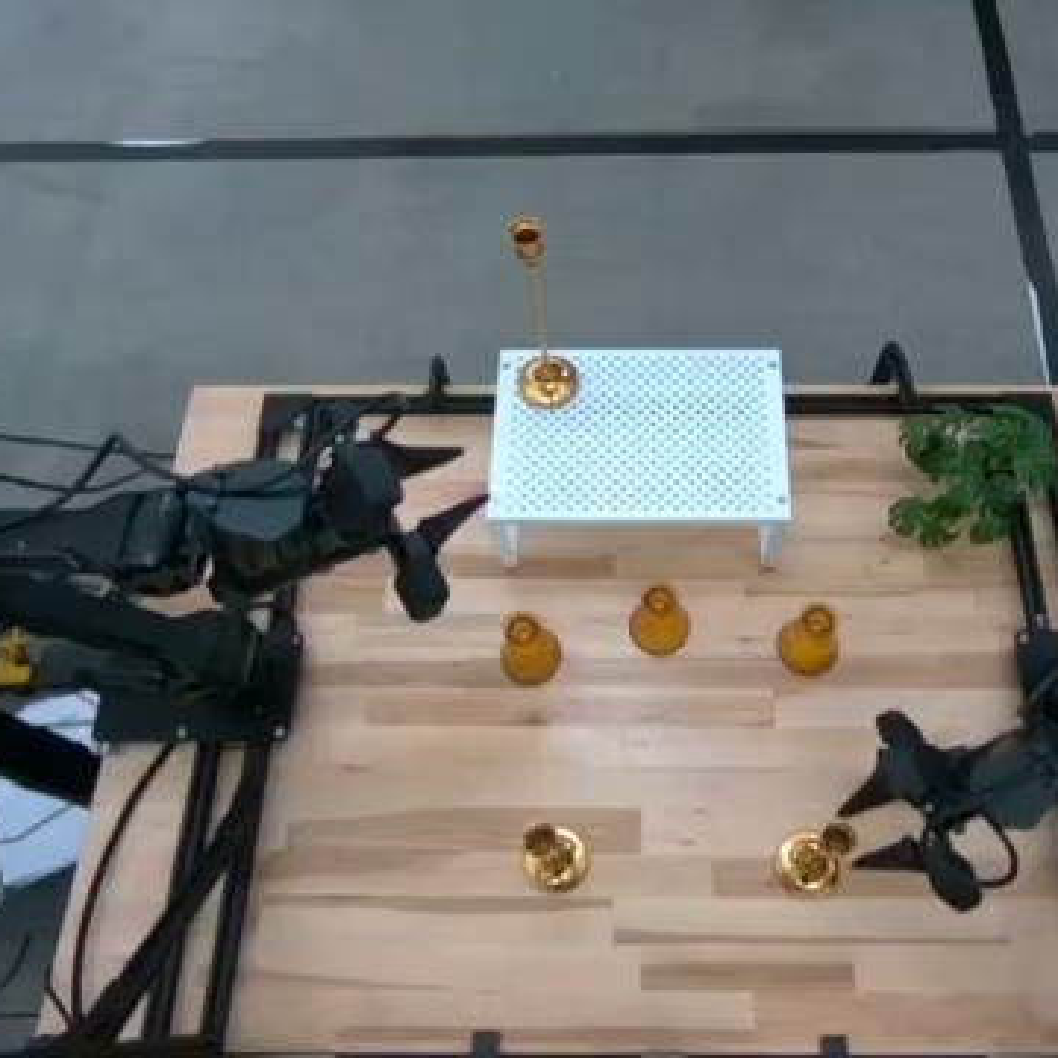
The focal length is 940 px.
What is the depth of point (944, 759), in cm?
83.1
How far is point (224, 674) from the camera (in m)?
0.901
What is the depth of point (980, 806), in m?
0.820
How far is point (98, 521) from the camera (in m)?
0.670
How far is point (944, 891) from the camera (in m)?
0.781
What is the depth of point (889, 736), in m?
0.890
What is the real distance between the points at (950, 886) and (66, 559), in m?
0.730
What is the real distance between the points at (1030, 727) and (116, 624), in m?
0.824
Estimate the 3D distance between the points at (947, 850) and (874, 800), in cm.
10.9
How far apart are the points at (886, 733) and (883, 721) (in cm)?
1.3
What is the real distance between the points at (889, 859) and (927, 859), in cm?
4.8
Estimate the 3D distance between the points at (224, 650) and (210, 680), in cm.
3.2
